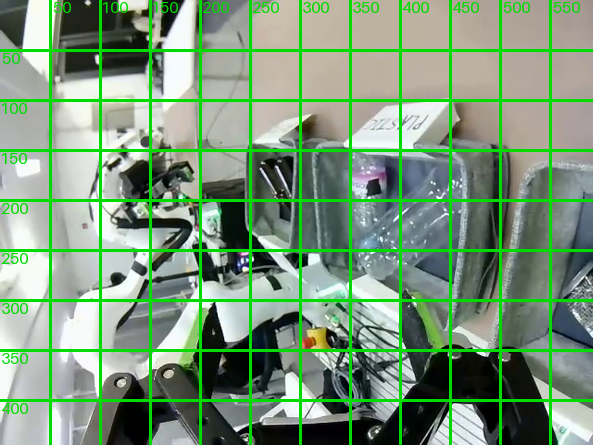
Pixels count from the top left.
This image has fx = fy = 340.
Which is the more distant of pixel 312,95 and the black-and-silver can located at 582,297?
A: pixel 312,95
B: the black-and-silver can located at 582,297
A
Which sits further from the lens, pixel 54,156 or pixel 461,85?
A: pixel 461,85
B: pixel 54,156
B
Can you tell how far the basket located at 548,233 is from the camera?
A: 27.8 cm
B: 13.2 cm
A
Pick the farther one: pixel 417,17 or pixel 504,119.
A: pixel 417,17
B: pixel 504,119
A
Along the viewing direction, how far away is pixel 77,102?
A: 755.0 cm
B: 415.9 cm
B
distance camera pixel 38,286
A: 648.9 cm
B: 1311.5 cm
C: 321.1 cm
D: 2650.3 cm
C
